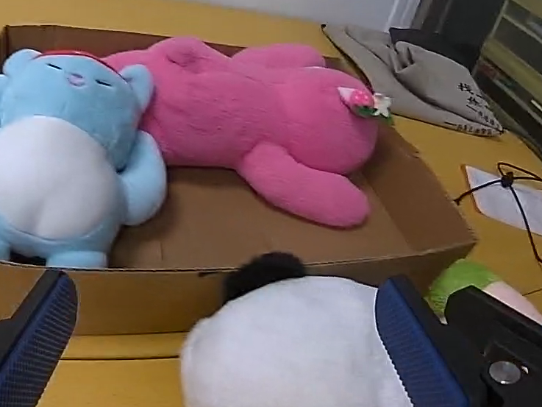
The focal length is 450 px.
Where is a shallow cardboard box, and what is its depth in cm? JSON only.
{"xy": [162, 281], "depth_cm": 26.4}
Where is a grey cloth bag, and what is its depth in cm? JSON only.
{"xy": [432, 89], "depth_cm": 76.6}
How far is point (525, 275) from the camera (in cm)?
46.0
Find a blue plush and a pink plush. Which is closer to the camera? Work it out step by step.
Blue plush: pixel (52, 155), depth ≈ 28.6 cm
Pink plush: pixel (260, 112), depth ≈ 43.2 cm
Comparison: 28.6 < 43.2
Answer: blue plush
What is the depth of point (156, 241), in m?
0.37
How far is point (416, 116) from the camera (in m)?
0.73
